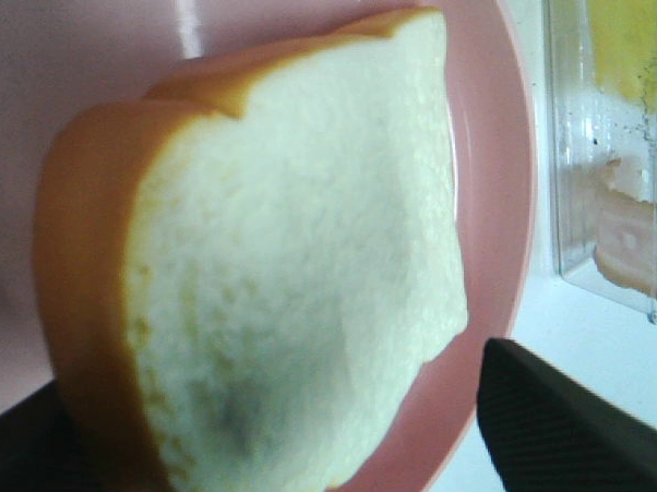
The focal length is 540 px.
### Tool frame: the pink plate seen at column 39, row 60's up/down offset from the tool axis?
Up by 67 mm.

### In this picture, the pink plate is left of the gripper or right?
Left.

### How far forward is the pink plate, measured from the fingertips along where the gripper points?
20 mm.

